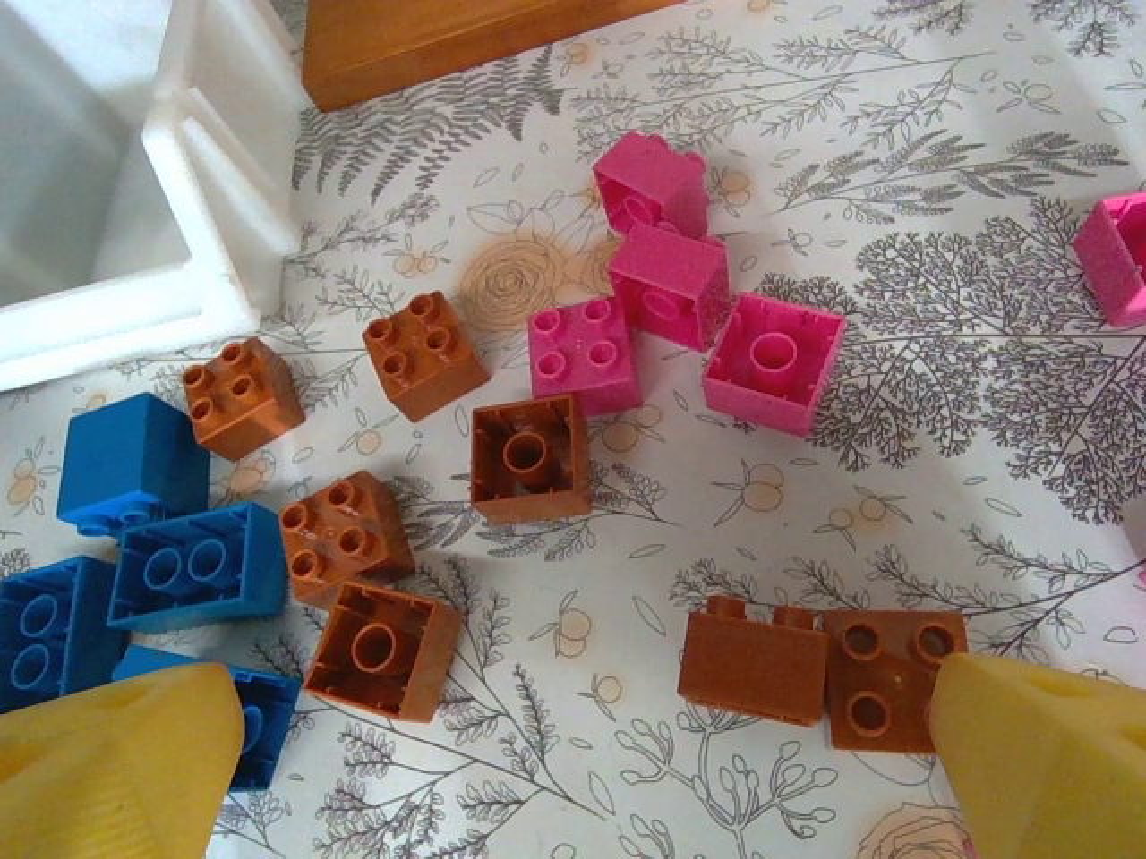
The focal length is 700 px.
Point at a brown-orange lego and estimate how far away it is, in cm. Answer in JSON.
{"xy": [240, 394], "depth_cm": 24.3}
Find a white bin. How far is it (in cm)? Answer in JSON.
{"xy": [145, 242], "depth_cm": 31.5}
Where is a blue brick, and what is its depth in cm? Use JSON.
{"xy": [136, 464], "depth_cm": 22.5}
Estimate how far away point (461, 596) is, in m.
0.214
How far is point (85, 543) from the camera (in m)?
0.256
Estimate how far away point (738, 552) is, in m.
0.200
